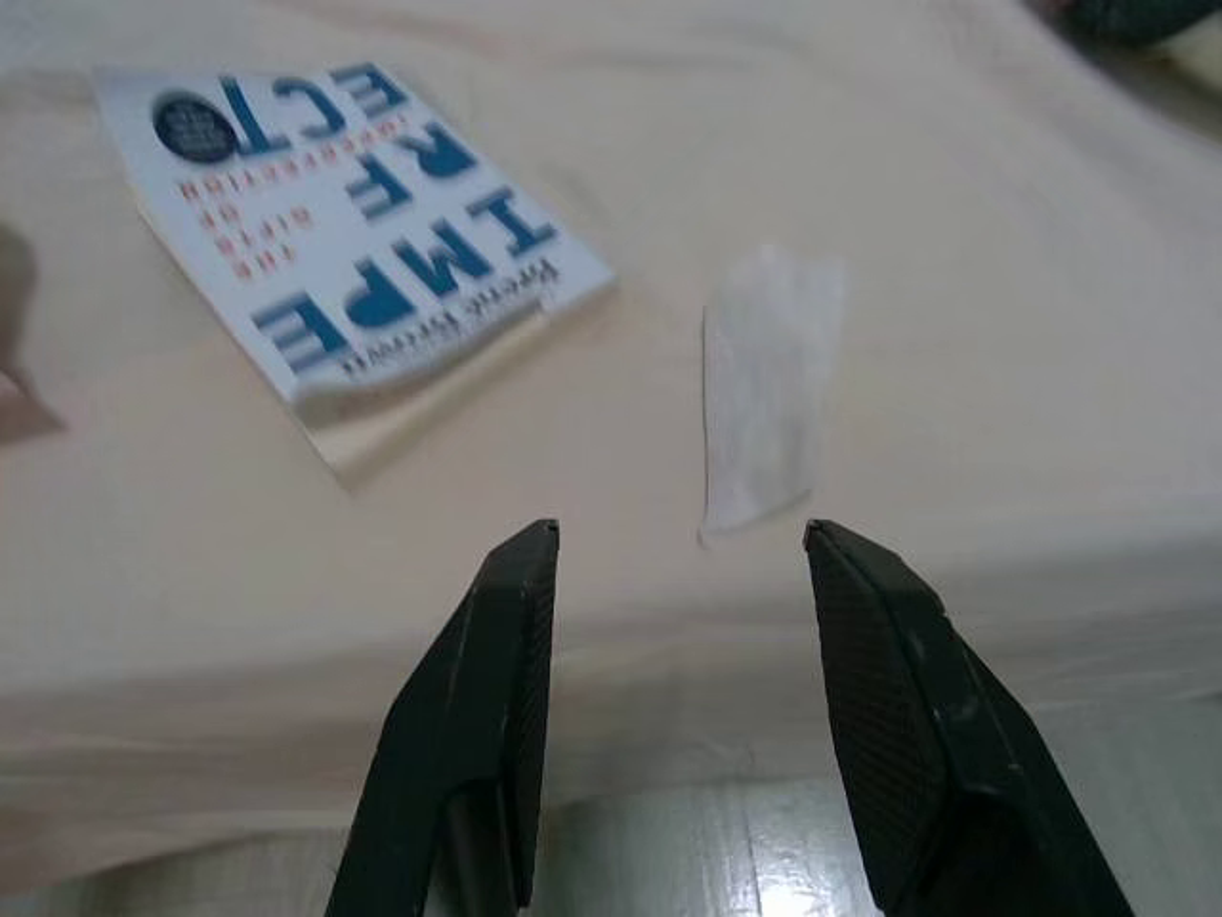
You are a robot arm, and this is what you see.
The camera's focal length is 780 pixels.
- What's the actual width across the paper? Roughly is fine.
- 46 mm
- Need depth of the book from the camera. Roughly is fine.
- 329 mm
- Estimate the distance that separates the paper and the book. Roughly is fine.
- 183 mm
